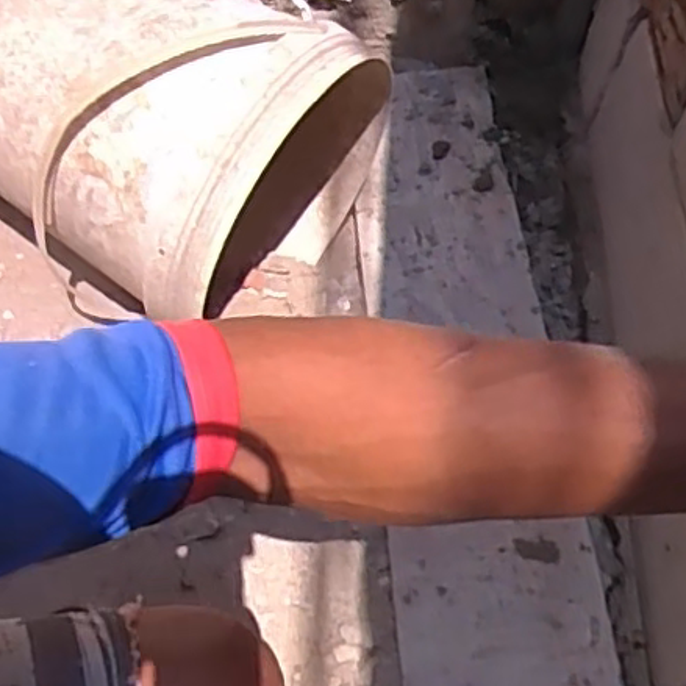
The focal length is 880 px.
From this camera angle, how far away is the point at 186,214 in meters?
0.674

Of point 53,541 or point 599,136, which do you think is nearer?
point 53,541

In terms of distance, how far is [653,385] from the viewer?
29.1 cm

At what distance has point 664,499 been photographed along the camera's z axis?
0.996 feet

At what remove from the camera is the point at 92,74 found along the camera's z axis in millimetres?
689

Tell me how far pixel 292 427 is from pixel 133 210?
42.4cm

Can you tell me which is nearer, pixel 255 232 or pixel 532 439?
pixel 532 439

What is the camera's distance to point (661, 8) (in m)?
0.797

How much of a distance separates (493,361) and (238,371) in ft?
0.305

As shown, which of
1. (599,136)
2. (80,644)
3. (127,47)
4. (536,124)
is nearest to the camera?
(80,644)

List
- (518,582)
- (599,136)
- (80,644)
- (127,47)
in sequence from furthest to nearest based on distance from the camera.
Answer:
1. (599,136)
2. (518,582)
3. (127,47)
4. (80,644)

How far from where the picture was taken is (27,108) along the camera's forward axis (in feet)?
2.316

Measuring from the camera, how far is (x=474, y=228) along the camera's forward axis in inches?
37.15

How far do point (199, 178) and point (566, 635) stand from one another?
1.546ft

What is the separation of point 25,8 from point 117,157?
157 mm

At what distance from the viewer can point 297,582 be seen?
30.67 inches

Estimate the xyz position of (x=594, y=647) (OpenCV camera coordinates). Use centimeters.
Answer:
(20.1, 24.4, 73.2)

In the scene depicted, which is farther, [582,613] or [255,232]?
[255,232]

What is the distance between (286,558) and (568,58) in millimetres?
666

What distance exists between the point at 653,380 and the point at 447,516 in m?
0.089

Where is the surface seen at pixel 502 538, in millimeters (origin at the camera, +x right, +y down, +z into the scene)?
(140, 172, 796)

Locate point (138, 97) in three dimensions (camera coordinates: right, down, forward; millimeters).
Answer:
(-160, -191, 674)

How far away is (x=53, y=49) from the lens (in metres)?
0.695
